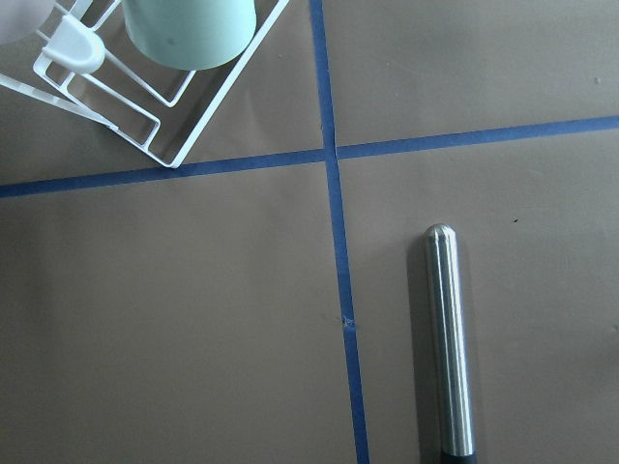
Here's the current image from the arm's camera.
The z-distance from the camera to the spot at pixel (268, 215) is 356 mm.
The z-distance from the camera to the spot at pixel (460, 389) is 340 mm.
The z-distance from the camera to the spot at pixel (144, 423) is 368 mm.
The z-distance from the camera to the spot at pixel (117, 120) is 355 mm.
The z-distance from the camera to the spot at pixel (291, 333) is 360 mm.
